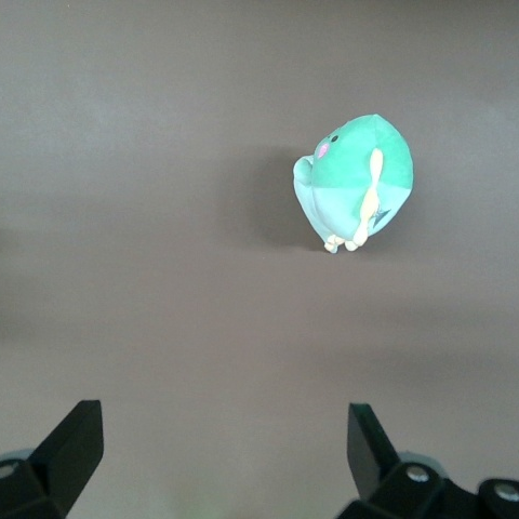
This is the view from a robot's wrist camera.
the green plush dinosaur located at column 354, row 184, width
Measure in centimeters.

about 10.7 cm

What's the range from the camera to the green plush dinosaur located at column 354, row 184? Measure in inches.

about 16.0 in

